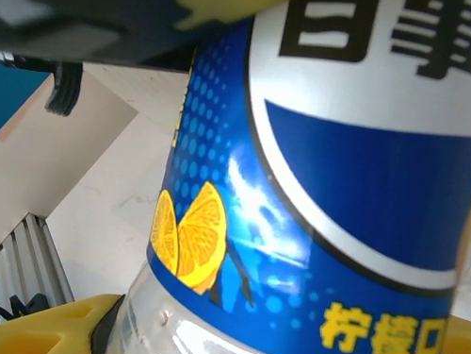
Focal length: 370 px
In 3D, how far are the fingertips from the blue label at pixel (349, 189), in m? 0.05
